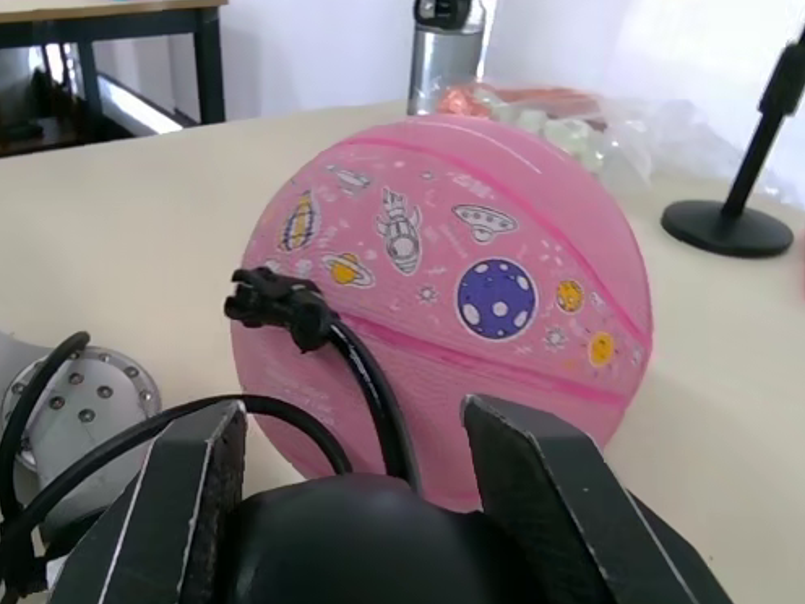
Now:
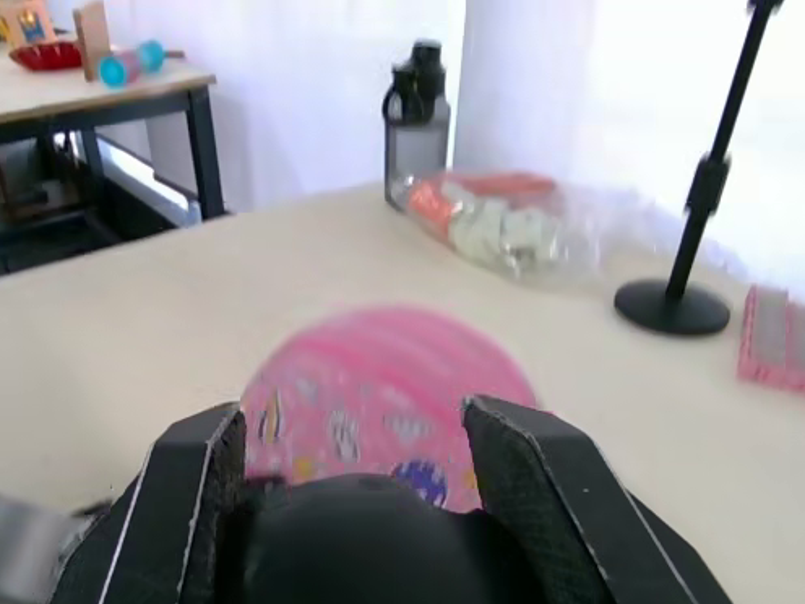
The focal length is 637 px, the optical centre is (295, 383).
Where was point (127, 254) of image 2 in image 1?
[122, 148]
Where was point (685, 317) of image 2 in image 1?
[743, 236]
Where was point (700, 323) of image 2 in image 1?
[760, 243]
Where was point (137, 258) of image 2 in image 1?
[133, 153]
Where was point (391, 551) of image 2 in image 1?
on the gripper
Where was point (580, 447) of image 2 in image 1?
on the gripper
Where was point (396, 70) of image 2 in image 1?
out of view
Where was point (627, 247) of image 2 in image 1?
[674, 168]
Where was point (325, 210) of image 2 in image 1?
[341, 121]
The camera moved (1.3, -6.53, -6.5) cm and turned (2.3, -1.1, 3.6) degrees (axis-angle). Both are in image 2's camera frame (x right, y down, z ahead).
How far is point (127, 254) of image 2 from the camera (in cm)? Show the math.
Same point in image 1: (122, 148)
Lens distortion: small
Corrected for the turn = (122, 148) rotated by (-2.3, 1.1, -3.6) degrees = (124, 188)
Parallax in y = 188 - 254 = -66 px
Pixels from centre = 188 - 383 = -195 px
Depth = (focal length * move down - pixels from centre * move ahead) / parallax = (637 * (-6.53) - (-195) * (-6.5)) / (-66) = (-4159.61 - 1267.5) / (-66) = -5427.11 / (-66) = 82.2 cm
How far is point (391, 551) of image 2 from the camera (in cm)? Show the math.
Same point in image 1: it moves with the camera, so can't triangulate
Depth by eye ~ 7.1 cm
